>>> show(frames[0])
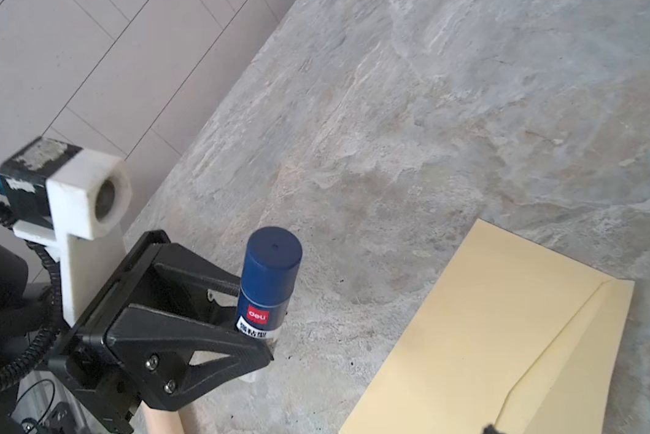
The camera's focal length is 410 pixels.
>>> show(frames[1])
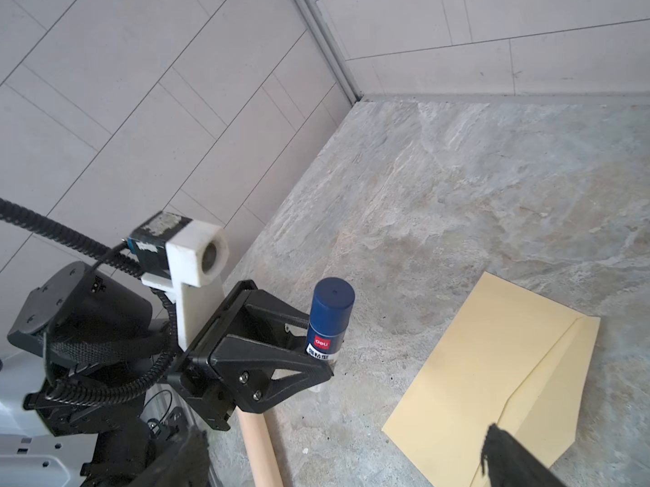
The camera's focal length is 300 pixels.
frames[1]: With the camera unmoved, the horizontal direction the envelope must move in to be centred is left.
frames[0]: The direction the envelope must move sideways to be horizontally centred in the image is left.
